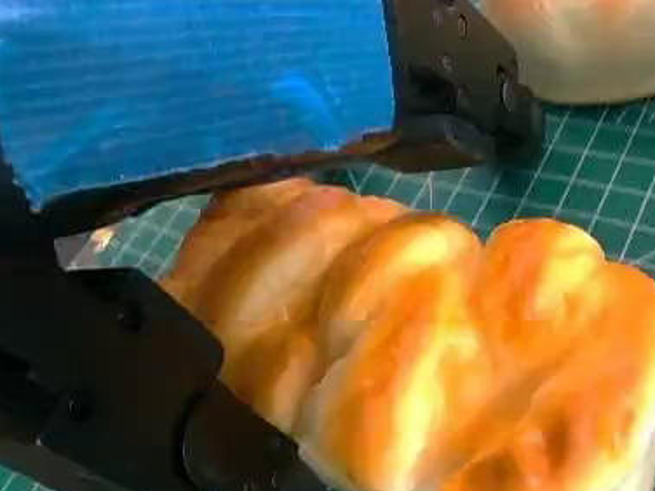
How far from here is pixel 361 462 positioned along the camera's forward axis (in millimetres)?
103

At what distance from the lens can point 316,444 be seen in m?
0.110

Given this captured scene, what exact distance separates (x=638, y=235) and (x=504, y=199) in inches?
1.38

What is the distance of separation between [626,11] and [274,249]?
96 mm

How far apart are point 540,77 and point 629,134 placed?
0.027 metres

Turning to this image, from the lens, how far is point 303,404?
114mm

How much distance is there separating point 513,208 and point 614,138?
0.104ft

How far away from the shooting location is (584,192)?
6.39 inches

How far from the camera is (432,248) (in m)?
0.116

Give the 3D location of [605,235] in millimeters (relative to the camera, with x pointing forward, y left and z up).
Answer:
(153, -64, 2)

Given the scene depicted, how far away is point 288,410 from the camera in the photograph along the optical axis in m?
0.114

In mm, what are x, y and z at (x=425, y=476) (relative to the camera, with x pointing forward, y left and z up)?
(101, -15, -35)

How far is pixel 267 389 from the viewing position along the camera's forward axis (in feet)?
0.379

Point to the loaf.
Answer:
(438,371)

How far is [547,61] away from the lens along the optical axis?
16.3cm
